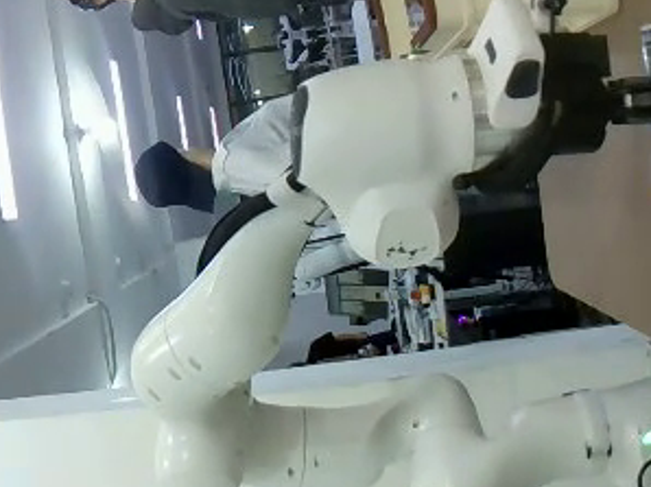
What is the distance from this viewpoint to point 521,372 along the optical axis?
189.1cm

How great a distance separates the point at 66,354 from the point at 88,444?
1.56 meters

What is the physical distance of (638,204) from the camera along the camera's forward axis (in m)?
0.79

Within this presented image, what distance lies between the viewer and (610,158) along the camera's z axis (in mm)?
849

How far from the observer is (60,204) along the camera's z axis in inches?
142.97

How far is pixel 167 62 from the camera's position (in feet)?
19.57

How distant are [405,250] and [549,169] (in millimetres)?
594

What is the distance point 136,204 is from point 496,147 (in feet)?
14.66

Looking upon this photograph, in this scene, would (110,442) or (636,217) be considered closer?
(636,217)

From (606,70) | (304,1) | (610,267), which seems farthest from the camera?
(304,1)

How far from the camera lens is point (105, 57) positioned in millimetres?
4553

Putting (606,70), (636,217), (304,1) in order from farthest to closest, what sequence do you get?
(304,1) → (636,217) → (606,70)

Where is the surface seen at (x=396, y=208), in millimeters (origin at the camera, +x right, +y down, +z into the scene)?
(51, -25, 554)

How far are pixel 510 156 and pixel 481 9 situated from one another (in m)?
0.26

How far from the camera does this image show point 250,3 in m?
1.84

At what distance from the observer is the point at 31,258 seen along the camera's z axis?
3.20m

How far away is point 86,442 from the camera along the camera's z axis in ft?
6.26

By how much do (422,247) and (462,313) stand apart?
10.452 ft

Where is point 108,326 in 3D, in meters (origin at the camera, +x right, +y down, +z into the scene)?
(-1.127, 0.428, 3.950)

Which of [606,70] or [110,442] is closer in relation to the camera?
[606,70]

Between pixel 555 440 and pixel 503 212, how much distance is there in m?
1.99

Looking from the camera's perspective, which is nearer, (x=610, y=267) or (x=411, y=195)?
(x=411, y=195)

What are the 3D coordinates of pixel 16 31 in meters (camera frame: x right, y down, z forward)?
(-1.407, -1.015, 3.371)
